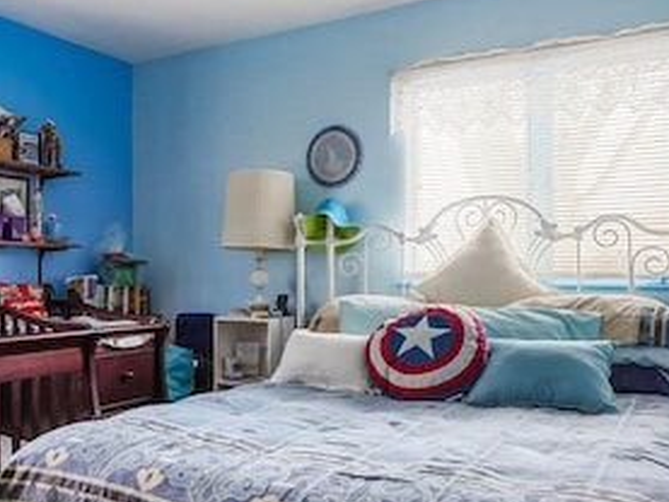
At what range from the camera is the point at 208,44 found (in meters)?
4.33

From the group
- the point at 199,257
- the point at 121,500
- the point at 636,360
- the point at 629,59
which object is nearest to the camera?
the point at 121,500

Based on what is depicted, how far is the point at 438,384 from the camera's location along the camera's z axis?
2548 millimetres

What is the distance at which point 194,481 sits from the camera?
1.56 metres

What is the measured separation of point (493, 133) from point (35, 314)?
7.85 ft

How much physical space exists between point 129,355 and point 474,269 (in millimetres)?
1728

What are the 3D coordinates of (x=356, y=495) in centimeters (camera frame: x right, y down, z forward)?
(4, 49, 145)

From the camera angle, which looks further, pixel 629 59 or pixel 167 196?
pixel 167 196

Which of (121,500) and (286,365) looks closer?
(121,500)

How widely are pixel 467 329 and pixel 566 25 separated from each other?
63.7 inches

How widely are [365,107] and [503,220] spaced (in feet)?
3.07

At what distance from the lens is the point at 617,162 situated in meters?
3.39

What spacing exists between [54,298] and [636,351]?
114 inches

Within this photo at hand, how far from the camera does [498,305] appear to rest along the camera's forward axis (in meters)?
3.25

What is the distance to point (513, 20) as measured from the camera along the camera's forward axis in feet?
11.8

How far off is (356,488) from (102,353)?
2290mm

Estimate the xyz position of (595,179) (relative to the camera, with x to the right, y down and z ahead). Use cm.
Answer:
(112, -30, 343)

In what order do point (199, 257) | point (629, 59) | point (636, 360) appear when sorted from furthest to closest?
point (199, 257) → point (629, 59) → point (636, 360)

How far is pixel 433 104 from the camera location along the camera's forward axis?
3.74 meters

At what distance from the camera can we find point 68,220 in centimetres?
405

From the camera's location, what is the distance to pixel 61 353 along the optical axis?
2.55 m

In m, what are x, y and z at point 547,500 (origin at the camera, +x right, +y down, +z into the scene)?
(0.39, 0.47, 1.41)

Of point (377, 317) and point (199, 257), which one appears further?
point (199, 257)
